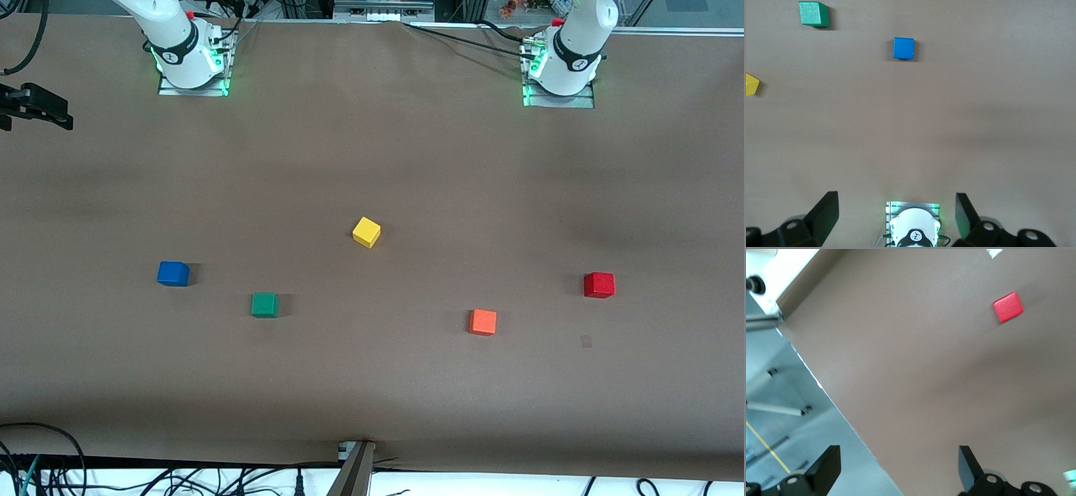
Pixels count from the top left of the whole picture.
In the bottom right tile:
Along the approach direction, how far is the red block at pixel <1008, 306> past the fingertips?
29.1 cm
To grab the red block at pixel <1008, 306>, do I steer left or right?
Right
